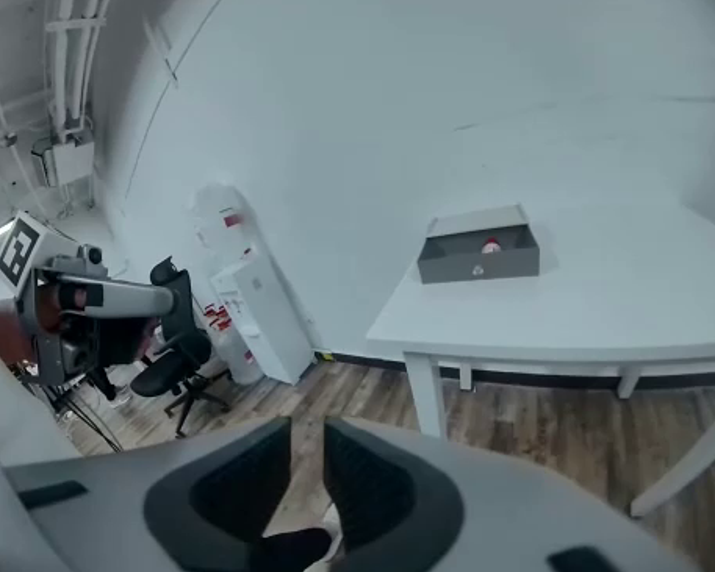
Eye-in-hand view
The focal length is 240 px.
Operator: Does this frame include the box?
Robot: Yes.
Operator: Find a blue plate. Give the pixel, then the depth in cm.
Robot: No blue plate in view, so I can't say.
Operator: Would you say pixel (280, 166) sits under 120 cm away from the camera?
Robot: Yes.
